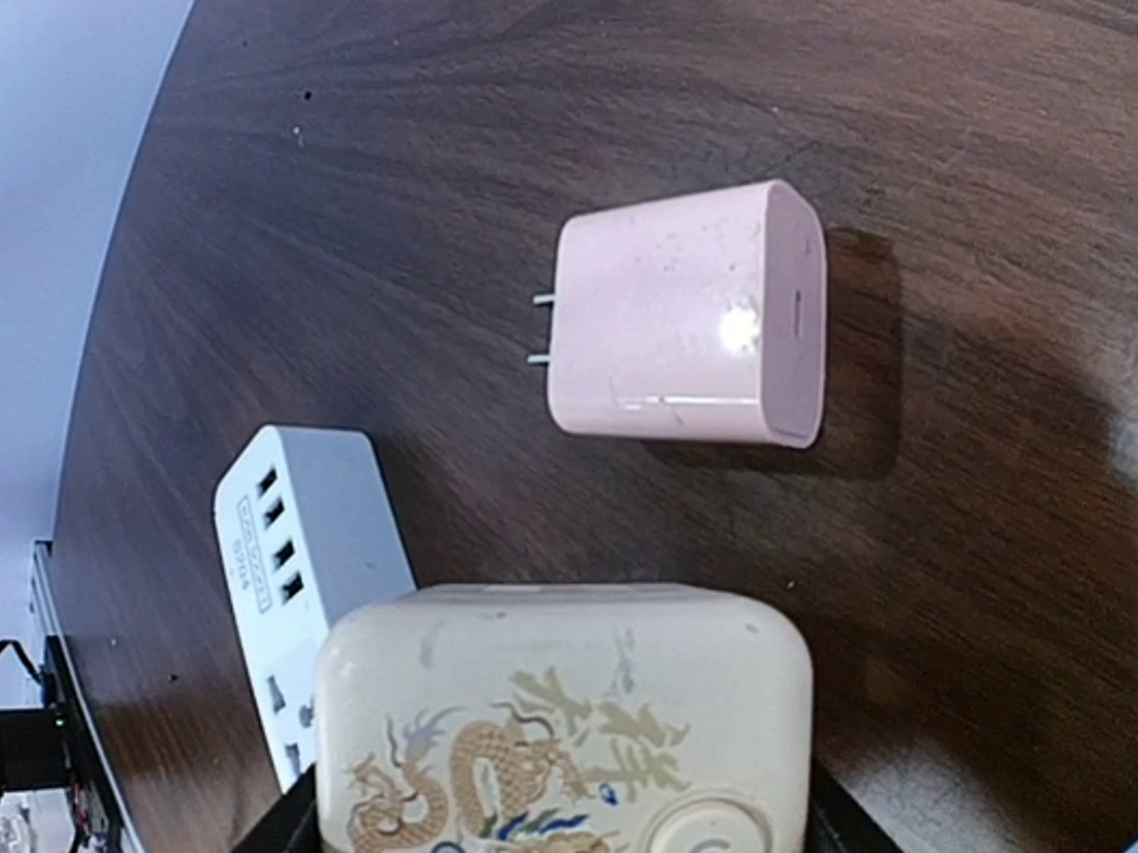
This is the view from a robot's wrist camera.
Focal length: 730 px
Query: Measured side to side, is the pink plug adapter at (690, 300) larger than 6.4 centimetres?
Result: No.
Query: How far does the camera sit from the pink plug adapter at (690, 300)? (Unit: cm)
Result: About 11.3 centimetres.
